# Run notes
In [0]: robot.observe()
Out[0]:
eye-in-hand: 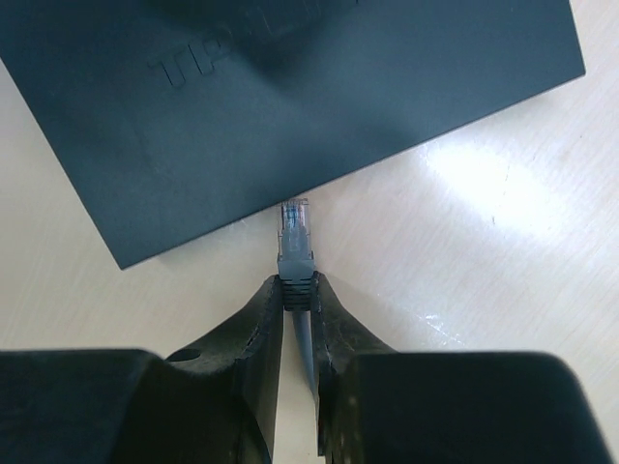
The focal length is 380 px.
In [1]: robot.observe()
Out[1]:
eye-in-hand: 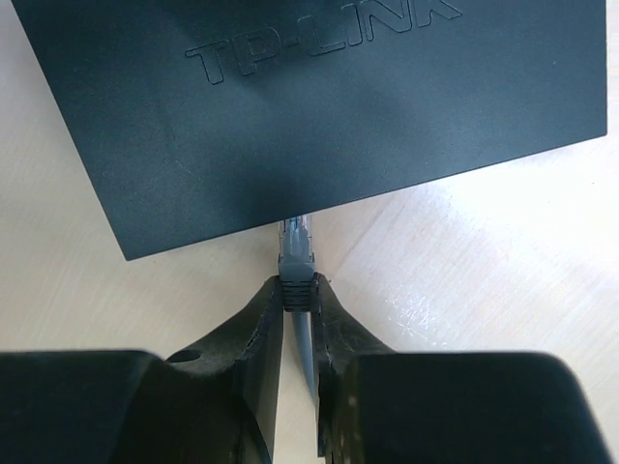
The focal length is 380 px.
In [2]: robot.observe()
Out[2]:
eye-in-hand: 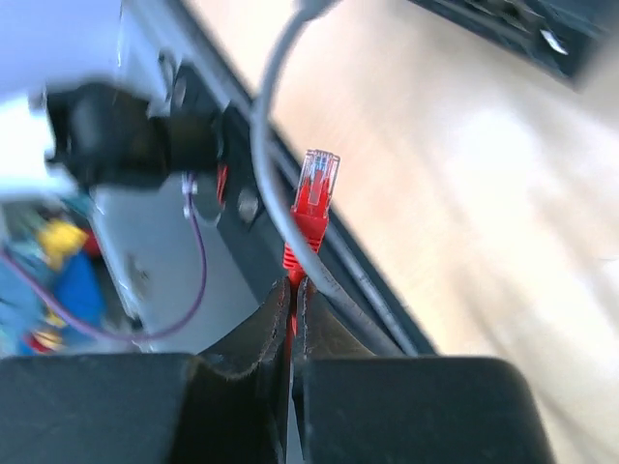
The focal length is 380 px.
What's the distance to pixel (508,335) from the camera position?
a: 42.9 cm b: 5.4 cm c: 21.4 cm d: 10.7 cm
c
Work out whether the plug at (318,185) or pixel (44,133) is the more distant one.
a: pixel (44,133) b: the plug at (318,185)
a
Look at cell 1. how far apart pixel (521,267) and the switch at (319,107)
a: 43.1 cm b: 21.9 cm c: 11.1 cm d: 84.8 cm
c
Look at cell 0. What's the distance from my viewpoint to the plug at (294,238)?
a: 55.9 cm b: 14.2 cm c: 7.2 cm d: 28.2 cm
b
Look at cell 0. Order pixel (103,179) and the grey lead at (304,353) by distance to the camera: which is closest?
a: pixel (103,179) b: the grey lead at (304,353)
a
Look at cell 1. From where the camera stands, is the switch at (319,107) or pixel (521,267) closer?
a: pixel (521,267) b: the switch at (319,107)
b
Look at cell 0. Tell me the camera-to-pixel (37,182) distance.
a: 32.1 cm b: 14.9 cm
b
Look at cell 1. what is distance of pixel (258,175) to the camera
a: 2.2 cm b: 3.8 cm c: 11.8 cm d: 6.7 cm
c
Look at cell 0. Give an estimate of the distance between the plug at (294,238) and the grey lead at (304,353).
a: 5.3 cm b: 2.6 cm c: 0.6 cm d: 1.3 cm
a
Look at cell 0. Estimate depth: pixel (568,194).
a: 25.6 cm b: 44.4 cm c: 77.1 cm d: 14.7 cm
d
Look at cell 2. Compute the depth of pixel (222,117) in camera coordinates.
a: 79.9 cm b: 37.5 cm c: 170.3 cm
b
